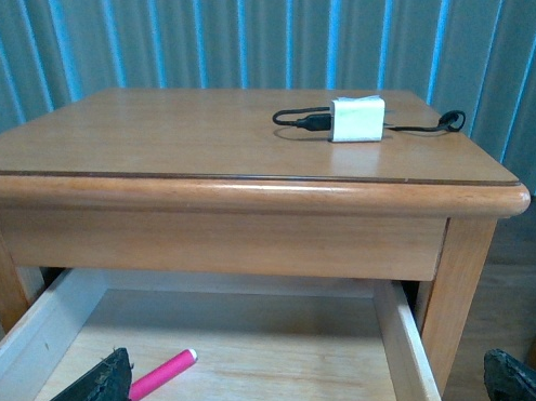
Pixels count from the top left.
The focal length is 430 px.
In the camera's image, would moving the pink marker at (161, 375) straight to the right head it toward the white charger block at (356, 119)?
a) no
b) yes
b

Sweeping your gaze from the left side of the picture, which of the pink marker at (161, 375) or the white charger block at (356, 119) would you notice later?
a) the pink marker
b) the white charger block
b

